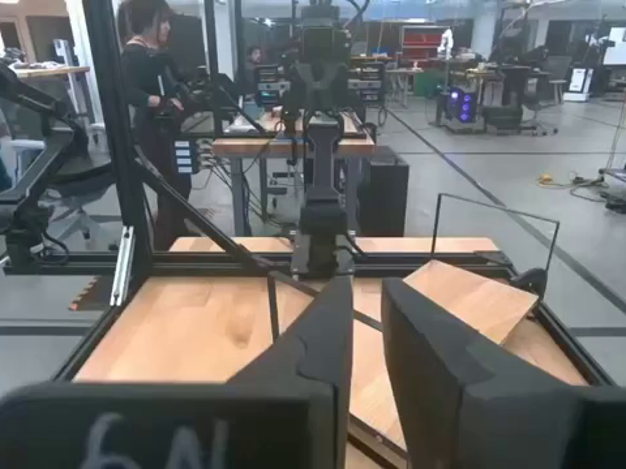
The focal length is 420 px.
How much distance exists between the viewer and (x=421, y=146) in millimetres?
5271

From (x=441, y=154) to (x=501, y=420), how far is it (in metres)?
5.297

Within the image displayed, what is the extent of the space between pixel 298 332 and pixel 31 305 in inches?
108.58

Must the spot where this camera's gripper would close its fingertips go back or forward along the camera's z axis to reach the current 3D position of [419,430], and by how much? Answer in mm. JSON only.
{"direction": "back", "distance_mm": 32}

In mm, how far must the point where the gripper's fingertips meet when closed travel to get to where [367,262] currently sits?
791

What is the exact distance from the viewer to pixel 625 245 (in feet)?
9.597

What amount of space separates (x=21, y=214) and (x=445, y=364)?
0.957 m

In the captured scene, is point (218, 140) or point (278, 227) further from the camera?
point (278, 227)

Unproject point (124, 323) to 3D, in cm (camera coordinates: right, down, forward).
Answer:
(-31.5, 14.9, 71.2)

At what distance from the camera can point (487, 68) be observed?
532.7cm

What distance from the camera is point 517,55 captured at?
17.190 ft

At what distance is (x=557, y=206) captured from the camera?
11.833 feet

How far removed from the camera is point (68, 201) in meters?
2.864

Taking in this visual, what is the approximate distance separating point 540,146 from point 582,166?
0.754 m

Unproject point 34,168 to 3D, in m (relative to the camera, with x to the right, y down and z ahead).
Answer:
(-0.596, -0.141, 0.911)

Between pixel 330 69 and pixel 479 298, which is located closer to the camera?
pixel 330 69

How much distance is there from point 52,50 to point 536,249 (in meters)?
4.968

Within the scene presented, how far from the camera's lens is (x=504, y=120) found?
5644 mm

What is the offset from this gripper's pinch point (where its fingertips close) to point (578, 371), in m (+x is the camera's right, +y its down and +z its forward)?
(0.363, 0.176, 0.483)

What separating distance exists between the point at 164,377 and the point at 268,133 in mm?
1727

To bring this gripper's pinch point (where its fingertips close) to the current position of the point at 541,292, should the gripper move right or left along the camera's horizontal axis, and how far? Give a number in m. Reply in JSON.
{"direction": "right", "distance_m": 0.421}

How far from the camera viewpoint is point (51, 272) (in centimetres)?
87.1

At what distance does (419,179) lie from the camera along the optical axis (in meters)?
4.199

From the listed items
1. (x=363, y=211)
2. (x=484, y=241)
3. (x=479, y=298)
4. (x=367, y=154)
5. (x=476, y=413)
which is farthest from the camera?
(x=363, y=211)

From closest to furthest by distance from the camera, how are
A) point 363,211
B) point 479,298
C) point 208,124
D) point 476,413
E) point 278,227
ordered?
point 476,413
point 479,298
point 208,124
point 278,227
point 363,211

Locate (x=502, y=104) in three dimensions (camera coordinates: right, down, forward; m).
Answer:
(2.513, -1.718, 5.575)

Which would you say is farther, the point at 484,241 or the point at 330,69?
the point at 484,241
